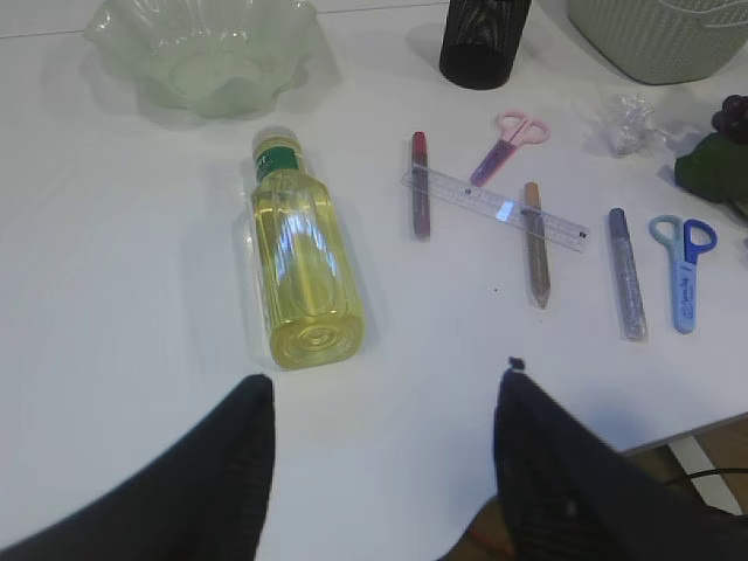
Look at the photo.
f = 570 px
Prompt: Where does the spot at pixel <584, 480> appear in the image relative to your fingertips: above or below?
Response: The spot at pixel <584, 480> appears below the fingertips in the image.

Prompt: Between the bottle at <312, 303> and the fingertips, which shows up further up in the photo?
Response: The bottle at <312, 303> is further up in the photo.

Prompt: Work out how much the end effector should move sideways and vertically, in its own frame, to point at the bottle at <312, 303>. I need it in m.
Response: Move 0.043 m to the left and 0.081 m down.

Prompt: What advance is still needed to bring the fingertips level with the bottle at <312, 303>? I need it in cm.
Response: Approx. 22.6 cm.

